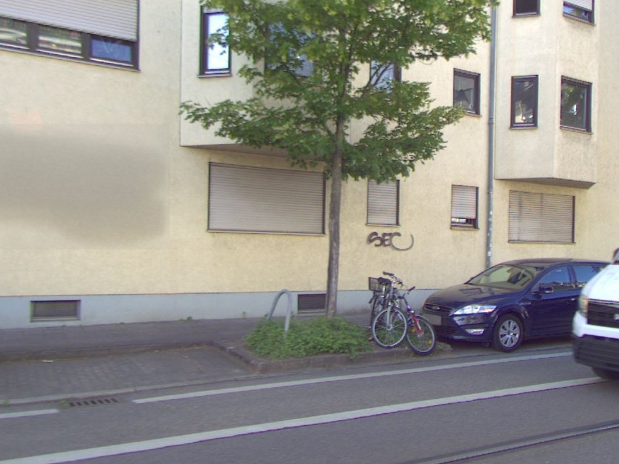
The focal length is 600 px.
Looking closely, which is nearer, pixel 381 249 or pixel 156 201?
pixel 156 201

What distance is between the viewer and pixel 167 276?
36.7 feet

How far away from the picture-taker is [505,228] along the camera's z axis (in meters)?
15.2

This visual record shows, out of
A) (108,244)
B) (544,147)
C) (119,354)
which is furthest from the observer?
(544,147)

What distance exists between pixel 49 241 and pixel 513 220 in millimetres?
10977

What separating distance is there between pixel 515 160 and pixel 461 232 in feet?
7.41

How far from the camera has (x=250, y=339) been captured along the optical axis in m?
8.95

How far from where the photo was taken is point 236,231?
38.8 ft

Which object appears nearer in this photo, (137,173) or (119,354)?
(119,354)

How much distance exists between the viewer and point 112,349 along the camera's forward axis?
904 centimetres

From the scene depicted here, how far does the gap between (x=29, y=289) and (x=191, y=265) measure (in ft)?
9.04

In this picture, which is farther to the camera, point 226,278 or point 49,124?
point 226,278

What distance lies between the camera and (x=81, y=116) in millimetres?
10541

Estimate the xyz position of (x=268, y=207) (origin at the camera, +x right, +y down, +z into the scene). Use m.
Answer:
(-0.83, -0.47, 12.16)

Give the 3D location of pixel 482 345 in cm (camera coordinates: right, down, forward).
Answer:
(296, 187, 998)

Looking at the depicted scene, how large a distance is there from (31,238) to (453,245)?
30.1 feet

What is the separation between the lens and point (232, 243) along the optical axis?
11.8 meters

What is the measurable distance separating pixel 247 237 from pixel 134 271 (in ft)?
7.39

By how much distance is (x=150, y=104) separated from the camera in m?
11.1

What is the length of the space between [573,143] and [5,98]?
12617 millimetres

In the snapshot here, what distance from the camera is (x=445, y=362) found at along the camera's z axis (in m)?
8.47

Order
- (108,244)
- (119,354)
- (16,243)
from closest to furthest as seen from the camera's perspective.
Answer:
(119,354)
(16,243)
(108,244)

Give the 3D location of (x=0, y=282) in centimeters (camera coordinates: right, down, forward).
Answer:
(-501, 79, 996)
